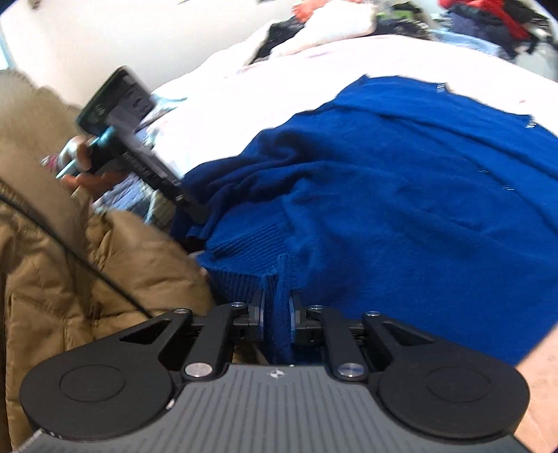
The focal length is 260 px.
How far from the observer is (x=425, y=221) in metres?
0.19

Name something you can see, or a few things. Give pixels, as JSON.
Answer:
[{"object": "tan quilted jacket", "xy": [52, 251]}]

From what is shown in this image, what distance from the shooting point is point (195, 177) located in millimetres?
302

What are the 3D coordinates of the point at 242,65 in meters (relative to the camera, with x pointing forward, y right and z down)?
(0.955, -0.146, -0.731)

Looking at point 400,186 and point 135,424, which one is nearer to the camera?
point 135,424

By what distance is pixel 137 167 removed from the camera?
23.0 centimetres

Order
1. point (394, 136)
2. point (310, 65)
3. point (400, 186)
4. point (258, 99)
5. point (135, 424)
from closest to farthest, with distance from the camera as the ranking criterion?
point (135, 424), point (400, 186), point (394, 136), point (258, 99), point (310, 65)

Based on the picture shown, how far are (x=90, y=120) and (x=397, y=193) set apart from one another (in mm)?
345

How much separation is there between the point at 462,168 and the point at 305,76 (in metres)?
0.50

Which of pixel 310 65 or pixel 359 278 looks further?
pixel 310 65

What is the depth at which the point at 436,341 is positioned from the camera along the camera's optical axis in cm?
6.4

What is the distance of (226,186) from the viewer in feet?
0.94

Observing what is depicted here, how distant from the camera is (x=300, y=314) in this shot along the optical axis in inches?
3.86

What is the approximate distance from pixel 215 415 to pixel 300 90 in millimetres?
606

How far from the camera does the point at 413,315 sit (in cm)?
15.4

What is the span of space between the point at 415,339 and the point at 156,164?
0.27m

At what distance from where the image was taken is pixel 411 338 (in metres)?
0.07

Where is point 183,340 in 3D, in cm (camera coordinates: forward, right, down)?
(7.7, -3.1, 3.5)
